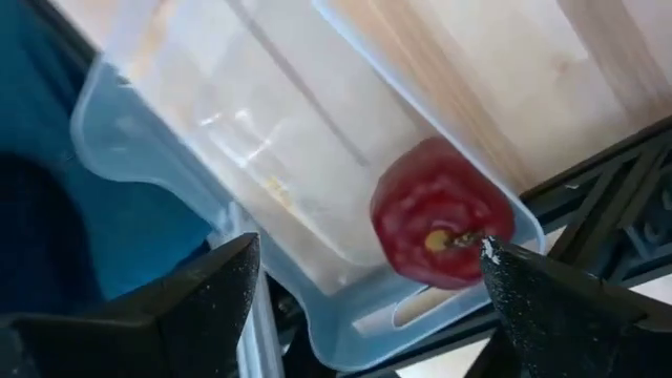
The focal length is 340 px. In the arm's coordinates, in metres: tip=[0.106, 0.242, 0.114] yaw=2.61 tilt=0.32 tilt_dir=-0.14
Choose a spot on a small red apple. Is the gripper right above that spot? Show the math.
Small red apple: at (441, 214)
Going straight down, the gripper lands at: (394, 191)
Gap right in the picture: about 0.020 m
Gap up in the picture: about -0.003 m
Picture right, in the arm's axes = (cos(yaw), sin(yaw)) = (cos(2.61), sin(2.61)) = (-0.862, 0.507)
Picture up, in the arm's axes = (-sin(yaw), cos(yaw)) = (-0.507, -0.862)
Move = gap right * picture right + gap up * picture up = 0.020 * (-0.862, 0.507) + (-0.003) * (-0.507, -0.862) = (-0.016, 0.013) m
Target = tip + move = (0.106, 0.242) + (-0.016, 0.013) = (0.090, 0.255) m
Distance to move = sqrt((-0.016)^2 + 0.013^2) = 0.021 m
Lined up (within 0.02 m)? 0.021 >= 0.02, so no
